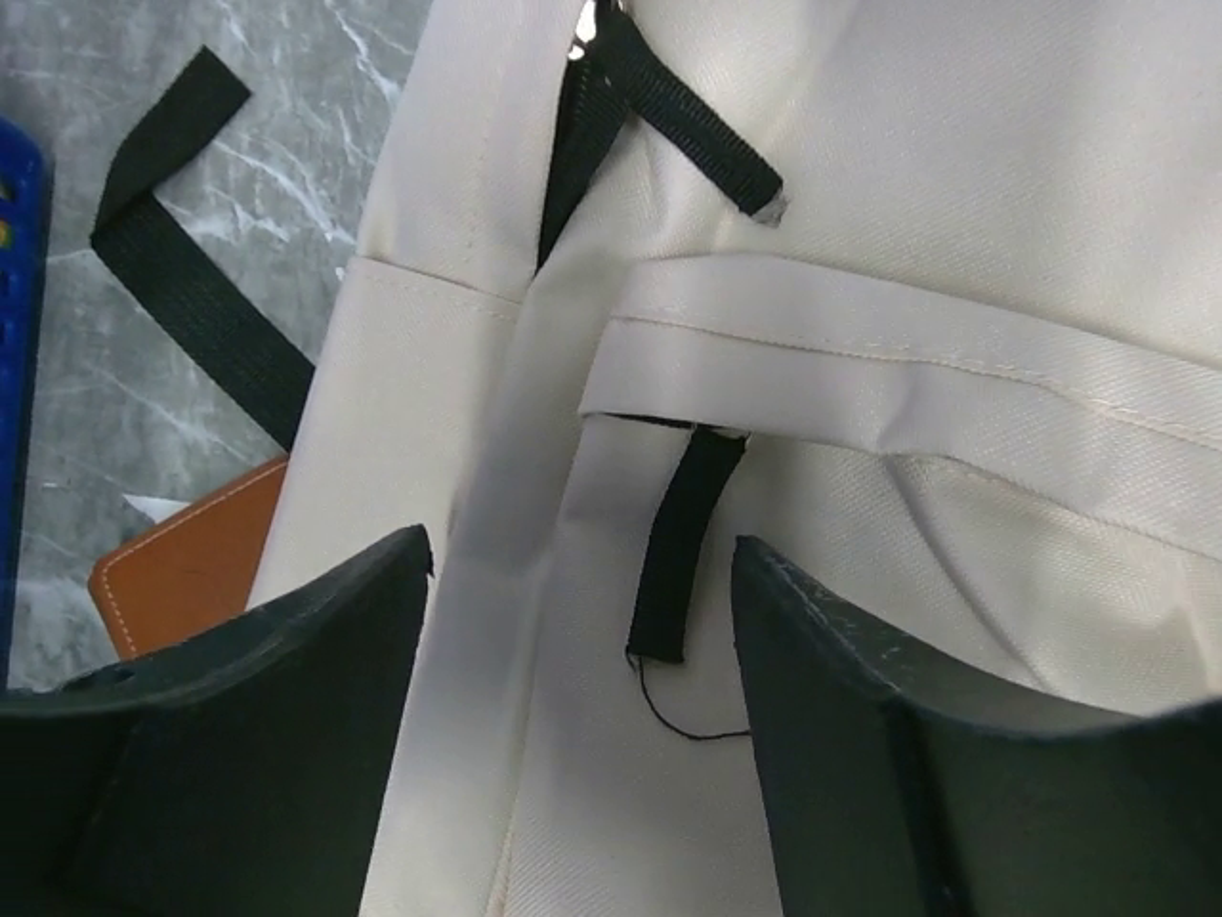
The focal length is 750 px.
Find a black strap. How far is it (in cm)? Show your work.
Pixel: (711, 459)
Edge pixels: (649, 657), (714, 431)
Span in the image = √((714 − 649)² + (657 − 431)²) = 235 px
True span ≈ 4.4 cm
Depth = focal length × true span / span in the image = 750 × 4.4 / 235 = 14.0 cm
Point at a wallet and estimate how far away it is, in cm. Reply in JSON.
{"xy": [176, 581], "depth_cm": 22.0}
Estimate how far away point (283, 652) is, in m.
0.086
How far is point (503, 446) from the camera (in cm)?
16.0
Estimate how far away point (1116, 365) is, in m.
0.127
